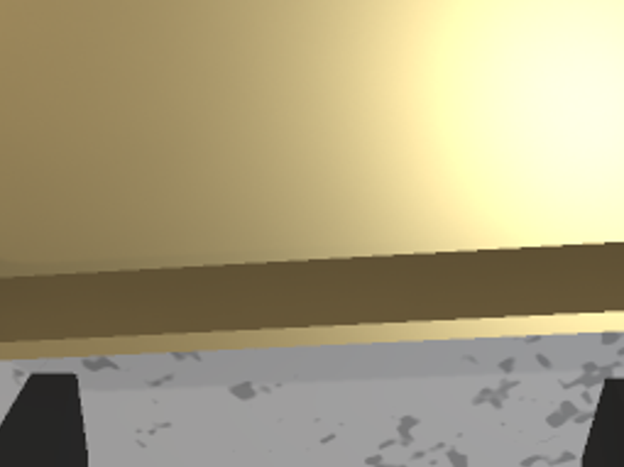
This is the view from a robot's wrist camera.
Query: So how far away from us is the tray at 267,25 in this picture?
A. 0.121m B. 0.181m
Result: B
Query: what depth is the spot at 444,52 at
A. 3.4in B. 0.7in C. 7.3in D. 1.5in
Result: C
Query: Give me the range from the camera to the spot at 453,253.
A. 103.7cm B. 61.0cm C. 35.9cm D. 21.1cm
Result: D
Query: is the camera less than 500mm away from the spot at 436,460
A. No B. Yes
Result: B
